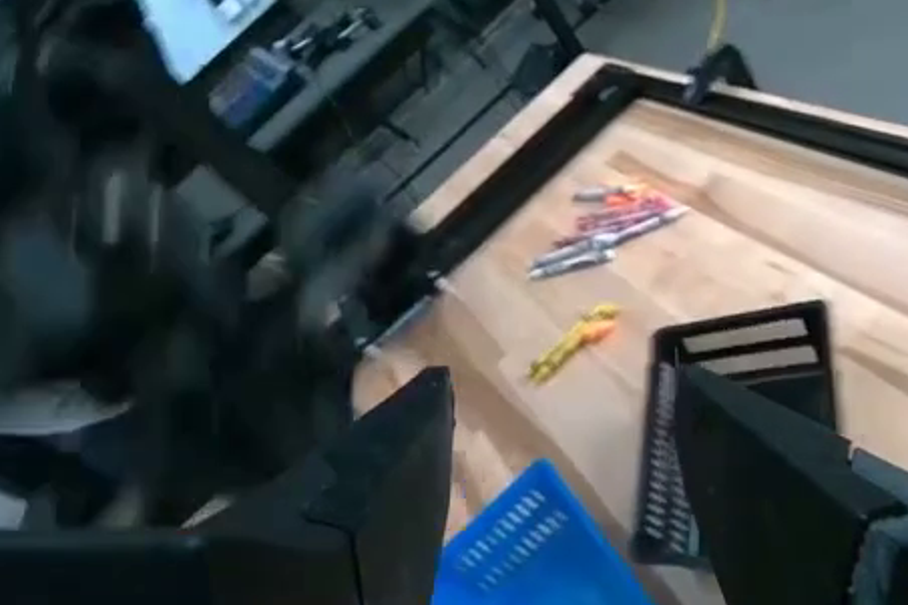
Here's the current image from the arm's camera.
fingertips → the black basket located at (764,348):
14 in
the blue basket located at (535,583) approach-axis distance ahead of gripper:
9 in
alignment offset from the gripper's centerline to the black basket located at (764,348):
right by 6 in and down by 5 in
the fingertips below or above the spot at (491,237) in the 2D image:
below
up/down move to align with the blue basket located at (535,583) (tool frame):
down by 11 in
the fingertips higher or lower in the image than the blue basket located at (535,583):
higher
